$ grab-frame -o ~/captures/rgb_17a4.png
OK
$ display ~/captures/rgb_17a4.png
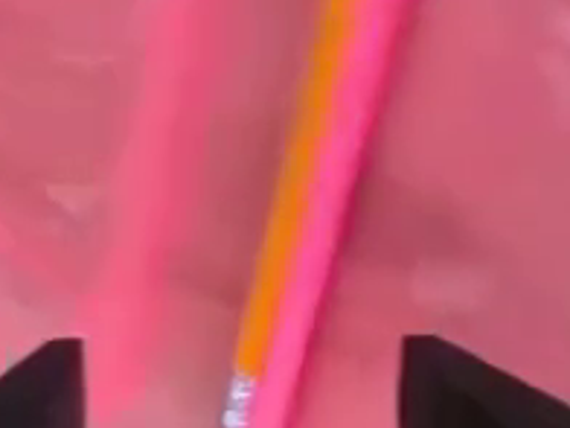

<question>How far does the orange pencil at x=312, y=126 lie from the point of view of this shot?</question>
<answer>176 millimetres</answer>
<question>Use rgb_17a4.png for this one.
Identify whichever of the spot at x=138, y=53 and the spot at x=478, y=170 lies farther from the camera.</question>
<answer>the spot at x=138, y=53</answer>
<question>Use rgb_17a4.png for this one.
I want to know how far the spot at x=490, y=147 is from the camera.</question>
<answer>160 millimetres</answer>
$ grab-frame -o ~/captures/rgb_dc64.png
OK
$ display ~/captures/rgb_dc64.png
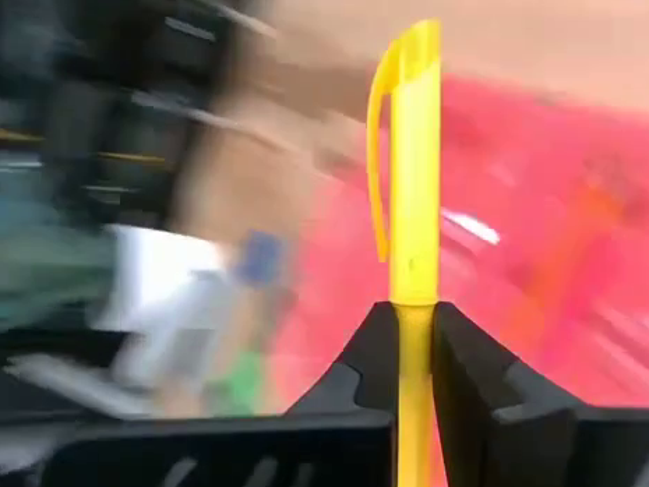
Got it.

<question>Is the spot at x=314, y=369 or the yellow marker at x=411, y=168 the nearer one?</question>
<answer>the yellow marker at x=411, y=168</answer>
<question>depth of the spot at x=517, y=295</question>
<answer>190 millimetres</answer>
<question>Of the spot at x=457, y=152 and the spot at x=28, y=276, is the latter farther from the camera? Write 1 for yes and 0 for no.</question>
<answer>1</answer>
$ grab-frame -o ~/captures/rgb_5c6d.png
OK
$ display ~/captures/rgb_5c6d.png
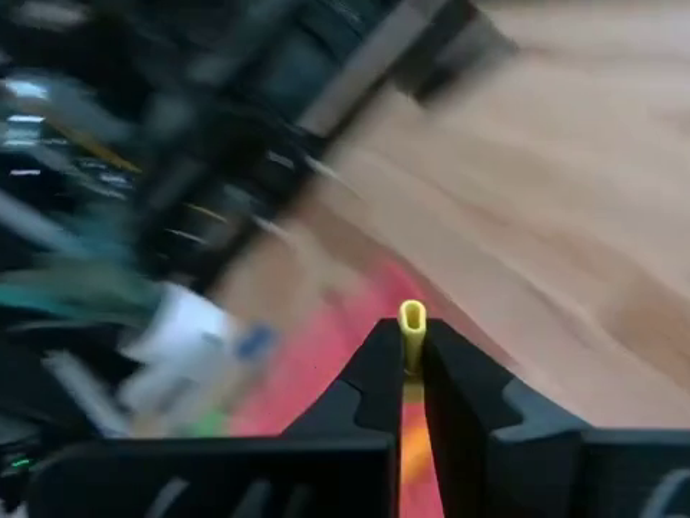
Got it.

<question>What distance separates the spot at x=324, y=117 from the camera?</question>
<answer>725 millimetres</answer>
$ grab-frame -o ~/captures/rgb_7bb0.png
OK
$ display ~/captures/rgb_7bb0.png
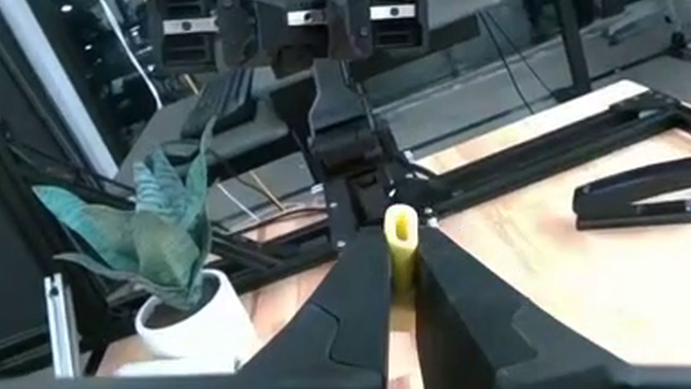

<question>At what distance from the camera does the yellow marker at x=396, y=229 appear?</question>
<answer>105 millimetres</answer>
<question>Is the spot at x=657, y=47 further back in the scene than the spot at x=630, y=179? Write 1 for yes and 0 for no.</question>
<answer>1</answer>
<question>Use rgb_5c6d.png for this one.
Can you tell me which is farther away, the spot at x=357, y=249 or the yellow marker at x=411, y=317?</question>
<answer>the spot at x=357, y=249</answer>
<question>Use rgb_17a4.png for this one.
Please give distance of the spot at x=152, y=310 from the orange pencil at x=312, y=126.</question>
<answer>63 millimetres</answer>
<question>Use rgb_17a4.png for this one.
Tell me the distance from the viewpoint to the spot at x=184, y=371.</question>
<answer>209 millimetres</answer>
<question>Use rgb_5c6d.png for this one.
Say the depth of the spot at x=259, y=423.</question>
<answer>406 millimetres</answer>
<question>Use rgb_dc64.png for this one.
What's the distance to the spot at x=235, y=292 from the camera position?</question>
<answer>379 millimetres</answer>
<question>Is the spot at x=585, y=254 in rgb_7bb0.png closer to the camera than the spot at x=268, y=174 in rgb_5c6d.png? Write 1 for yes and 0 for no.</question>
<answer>1</answer>
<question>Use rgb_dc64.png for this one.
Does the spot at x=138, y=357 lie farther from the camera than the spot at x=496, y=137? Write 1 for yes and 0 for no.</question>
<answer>1</answer>
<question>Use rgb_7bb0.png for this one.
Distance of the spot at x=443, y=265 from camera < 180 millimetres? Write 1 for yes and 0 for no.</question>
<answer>1</answer>
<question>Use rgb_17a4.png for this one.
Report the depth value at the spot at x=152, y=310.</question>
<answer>213 millimetres</answer>
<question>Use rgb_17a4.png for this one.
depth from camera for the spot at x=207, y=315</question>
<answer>203 millimetres</answer>
